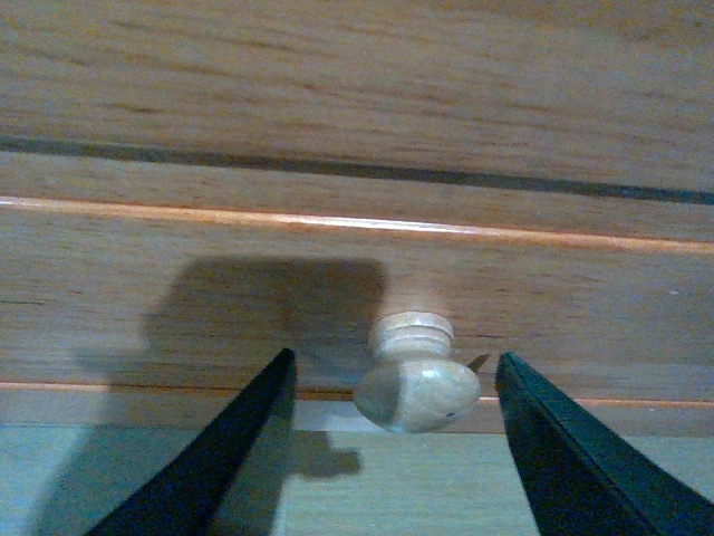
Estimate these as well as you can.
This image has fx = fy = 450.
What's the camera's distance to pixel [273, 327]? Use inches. Somewhere near 3.8 inches.
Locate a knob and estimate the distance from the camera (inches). [415, 385], 3.3 inches
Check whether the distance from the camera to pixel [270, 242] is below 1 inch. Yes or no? no
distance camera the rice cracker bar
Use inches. I can't see the rice cracker bar here.
